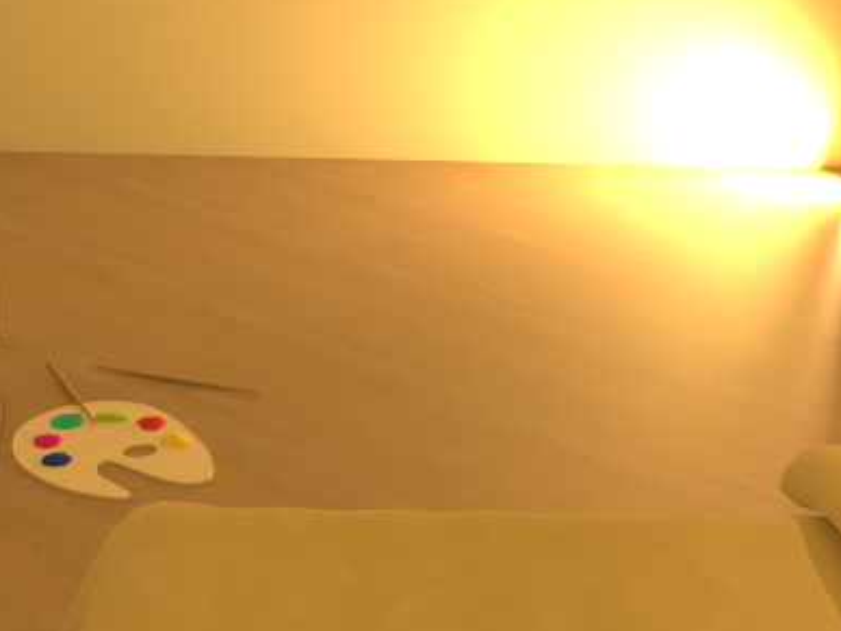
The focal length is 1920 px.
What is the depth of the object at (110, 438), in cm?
308.3
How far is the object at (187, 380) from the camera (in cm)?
336.3
